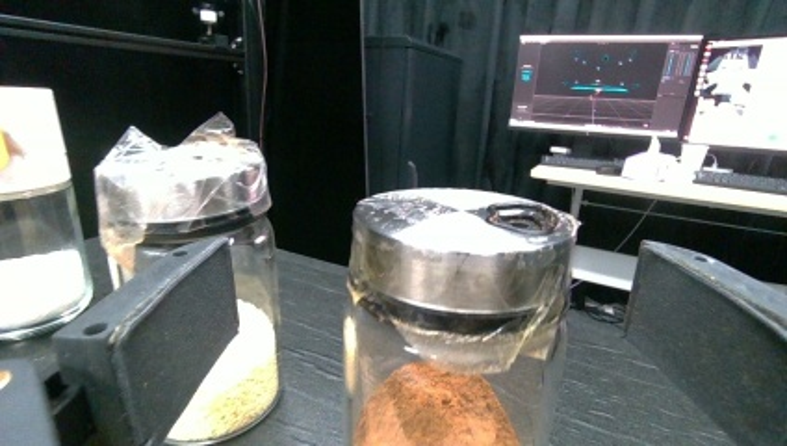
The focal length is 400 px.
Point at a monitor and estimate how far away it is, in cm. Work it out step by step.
Pixel: (600, 84)
Opposite edges: (602, 132), (608, 35)
Span in the image = sqrt((608 - 602)**2 + (132 - 35)**2) = 97 px
Actual span ~ 34.3 cm
Depth = focal length * actual span / span in the image = 400 * 34.3 / 97 = 141.4 cm
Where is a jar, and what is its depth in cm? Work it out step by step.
Pixel: (45, 272)
Opposite edges: (46, 90), (46, 331)
Span in the image = 331 - 90 = 241 px
Actual span ~ 12.9 cm
Depth = focal length * actual span / span in the image = 400 * 12.9 / 241 = 21.4 cm
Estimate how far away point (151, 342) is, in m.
0.06
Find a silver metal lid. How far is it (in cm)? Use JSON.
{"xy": [463, 249], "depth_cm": 7.7}
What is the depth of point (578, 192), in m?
1.57
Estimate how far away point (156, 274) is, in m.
0.07
